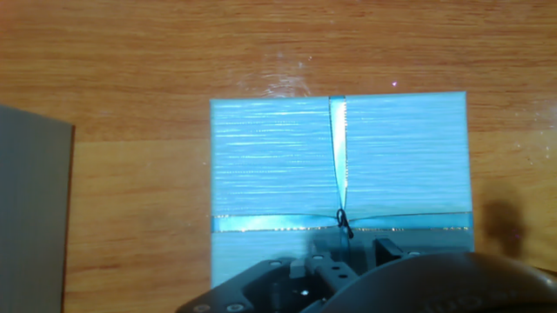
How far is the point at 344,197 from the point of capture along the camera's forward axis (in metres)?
0.228

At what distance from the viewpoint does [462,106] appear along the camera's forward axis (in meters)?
0.232

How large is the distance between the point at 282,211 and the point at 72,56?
7.18 inches

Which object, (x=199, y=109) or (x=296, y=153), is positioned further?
(x=199, y=109)

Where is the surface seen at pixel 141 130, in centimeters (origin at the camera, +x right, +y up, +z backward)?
(-9.7, 1.9, -26.9)

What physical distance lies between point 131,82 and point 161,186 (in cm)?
7.5

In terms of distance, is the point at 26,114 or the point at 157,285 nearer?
the point at 26,114

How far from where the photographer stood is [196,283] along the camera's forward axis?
0.260 m

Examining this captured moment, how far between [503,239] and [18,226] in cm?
29.2

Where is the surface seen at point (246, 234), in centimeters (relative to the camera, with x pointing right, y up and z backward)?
(-2.2, -4.4, -22.9)

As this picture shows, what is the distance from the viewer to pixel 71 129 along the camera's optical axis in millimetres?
269

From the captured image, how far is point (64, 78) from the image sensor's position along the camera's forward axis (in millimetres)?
272

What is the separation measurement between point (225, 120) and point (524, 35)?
21.0cm

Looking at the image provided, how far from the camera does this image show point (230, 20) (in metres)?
0.273

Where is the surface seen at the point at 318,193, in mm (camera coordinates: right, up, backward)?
(20, -21, -229)

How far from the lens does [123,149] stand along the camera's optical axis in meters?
0.268

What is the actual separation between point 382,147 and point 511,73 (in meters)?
0.114

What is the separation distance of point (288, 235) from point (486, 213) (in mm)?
135

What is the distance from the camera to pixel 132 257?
0.860ft

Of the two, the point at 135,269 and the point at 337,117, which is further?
the point at 135,269

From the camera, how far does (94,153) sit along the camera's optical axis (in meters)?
0.268
